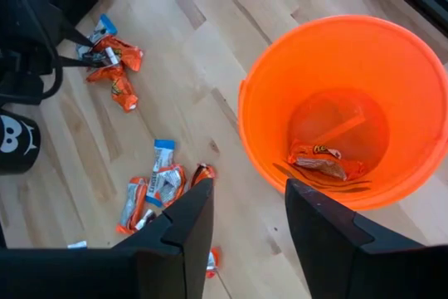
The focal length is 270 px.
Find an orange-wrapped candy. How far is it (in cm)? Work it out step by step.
Pixel: (312, 157)
Edges: (291, 149), (364, 173)
Apparent size = √((364 - 291)² + (173 - 149)²) = 77 px
Physical size ≈ 7.9 cm
Distance = focal length · physical size / apparent size = 270 · 7.9 / 77 = 27.7 cm
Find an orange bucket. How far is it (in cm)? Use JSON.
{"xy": [345, 88], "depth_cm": 29.3}
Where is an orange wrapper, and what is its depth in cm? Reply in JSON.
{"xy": [113, 73], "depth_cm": 42.5}
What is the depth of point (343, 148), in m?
0.296
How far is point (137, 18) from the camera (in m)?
0.446
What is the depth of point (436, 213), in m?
0.258
